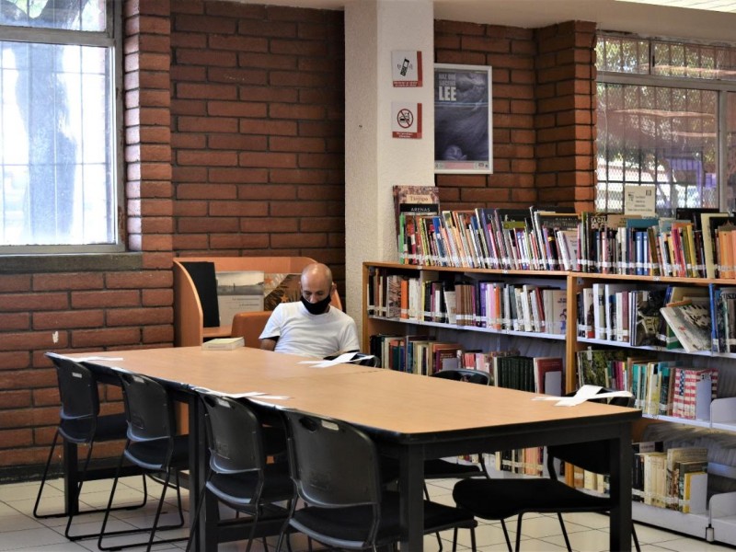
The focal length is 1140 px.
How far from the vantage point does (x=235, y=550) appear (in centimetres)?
522

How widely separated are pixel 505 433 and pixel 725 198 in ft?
19.9

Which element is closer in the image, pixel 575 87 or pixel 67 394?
pixel 67 394

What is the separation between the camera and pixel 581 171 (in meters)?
8.12

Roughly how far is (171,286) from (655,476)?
10.3ft

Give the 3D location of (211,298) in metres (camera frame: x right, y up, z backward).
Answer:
(-0.97, -0.14, -7.11)

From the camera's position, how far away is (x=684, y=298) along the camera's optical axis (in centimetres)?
544

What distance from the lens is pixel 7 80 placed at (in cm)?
682

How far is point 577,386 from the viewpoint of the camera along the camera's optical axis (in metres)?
5.96

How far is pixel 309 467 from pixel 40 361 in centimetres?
336

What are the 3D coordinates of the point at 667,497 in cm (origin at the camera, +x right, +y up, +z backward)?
(142, -105, -541)

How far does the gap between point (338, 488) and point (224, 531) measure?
4.01 ft

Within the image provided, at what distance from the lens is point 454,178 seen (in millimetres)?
8133

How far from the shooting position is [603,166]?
8523mm

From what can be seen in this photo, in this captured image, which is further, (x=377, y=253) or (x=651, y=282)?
(x=377, y=253)

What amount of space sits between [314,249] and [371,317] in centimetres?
66

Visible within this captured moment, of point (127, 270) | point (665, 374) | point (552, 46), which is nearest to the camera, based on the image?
point (665, 374)

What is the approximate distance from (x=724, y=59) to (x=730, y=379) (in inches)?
170

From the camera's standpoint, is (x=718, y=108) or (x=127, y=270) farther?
(x=718, y=108)

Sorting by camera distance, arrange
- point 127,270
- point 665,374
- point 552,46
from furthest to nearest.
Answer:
point 552,46 > point 127,270 > point 665,374

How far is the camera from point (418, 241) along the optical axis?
7.23 metres

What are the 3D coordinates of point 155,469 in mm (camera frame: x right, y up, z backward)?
(-923, -839, -4957)

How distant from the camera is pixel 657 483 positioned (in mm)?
5469
